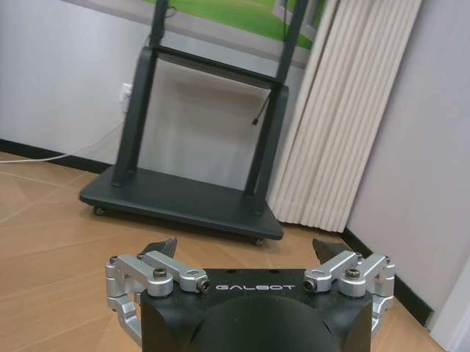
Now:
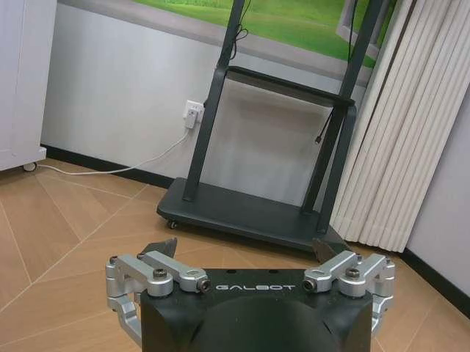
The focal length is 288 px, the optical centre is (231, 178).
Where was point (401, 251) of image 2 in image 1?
[341, 231]
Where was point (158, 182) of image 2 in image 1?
[96, 169]
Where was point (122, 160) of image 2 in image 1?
[57, 147]
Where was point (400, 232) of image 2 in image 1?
[339, 213]
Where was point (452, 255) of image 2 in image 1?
[381, 232]
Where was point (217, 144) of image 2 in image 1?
[157, 128]
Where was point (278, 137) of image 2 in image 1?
[219, 120]
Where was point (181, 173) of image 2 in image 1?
hidden
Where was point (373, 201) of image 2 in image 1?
[312, 182]
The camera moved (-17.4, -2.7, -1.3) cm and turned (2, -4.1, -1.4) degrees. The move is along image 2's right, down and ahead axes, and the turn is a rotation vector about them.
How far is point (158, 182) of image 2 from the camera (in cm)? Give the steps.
Same point in image 1: (96, 169)
Lens distortion: small
Corrected for the turn = (96, 169) rotated by (-2, 4.1, 1.4) degrees = (121, 176)
Disparity in x = 121 − 158 = -37 px
Pixels from centre = 121 − 231 = -110 px
Depth = (focal length × move right − pixels from centre × move ahead) / disparity = (288 × (-17.4) − (-110) × (-1.3)) / (-37) = (-5011.2 − 143) / (-37) = -5154.2 / (-37) = 139.3 cm
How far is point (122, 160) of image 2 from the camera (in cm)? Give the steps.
Same point in image 1: (57, 147)
Lens distortion: small
Corrected for the turn = (57, 147) rotated by (-2, 4.1, 1.4) degrees = (85, 154)
Disparity in x = 85 − 122 = -37 px
Pixels from centre = 85 − 231 = -146 px
Depth = (focal length × move right − pixels from centre × move ahead) / disparity = (288 × (-17.4) − (-146) × (-1.3)) / (-37) = (-5011.2 − 189.8) / (-37) = -5201 / (-37) = 140.6 cm
